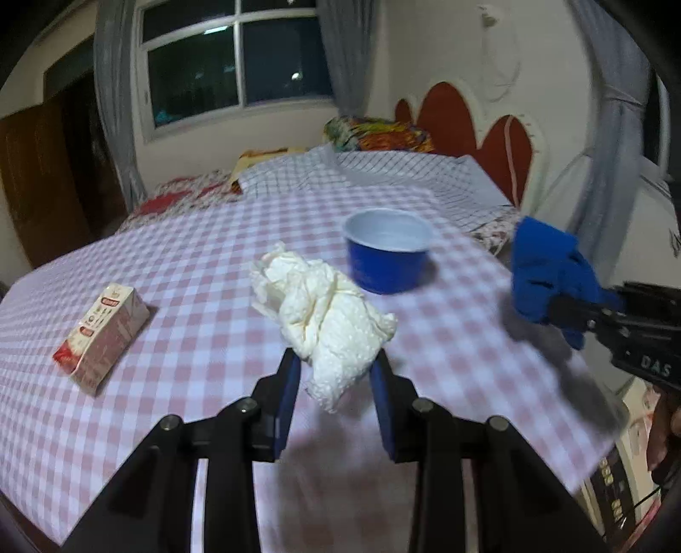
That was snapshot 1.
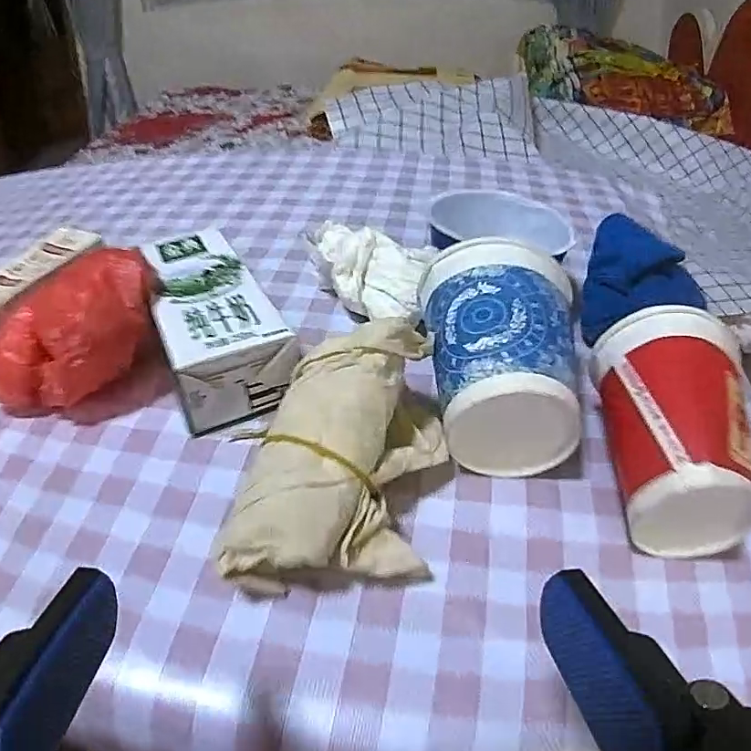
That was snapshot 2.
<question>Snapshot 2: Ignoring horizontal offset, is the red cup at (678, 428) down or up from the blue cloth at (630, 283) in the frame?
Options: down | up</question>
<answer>down</answer>
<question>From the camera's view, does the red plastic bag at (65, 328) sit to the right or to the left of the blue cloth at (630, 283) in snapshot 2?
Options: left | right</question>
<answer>left</answer>
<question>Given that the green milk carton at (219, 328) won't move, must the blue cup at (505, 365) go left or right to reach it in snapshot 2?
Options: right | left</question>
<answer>left</answer>
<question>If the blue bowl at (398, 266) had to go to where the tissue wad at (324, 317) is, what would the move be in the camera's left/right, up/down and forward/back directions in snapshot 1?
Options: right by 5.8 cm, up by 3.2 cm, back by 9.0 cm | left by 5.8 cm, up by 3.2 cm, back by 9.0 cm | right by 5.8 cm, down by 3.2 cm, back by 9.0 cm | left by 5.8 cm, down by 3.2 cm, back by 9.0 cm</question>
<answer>left by 5.8 cm, down by 3.2 cm, back by 9.0 cm</answer>
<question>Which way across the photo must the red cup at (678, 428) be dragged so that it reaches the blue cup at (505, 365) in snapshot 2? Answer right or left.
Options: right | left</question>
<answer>left</answer>
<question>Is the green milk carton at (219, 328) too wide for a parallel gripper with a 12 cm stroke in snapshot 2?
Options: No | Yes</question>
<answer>No</answer>
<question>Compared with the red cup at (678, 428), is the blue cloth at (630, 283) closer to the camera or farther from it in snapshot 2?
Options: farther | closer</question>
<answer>farther</answer>
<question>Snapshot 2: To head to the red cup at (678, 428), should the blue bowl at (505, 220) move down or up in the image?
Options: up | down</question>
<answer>down</answer>
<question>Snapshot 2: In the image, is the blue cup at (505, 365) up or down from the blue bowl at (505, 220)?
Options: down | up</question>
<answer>down</answer>
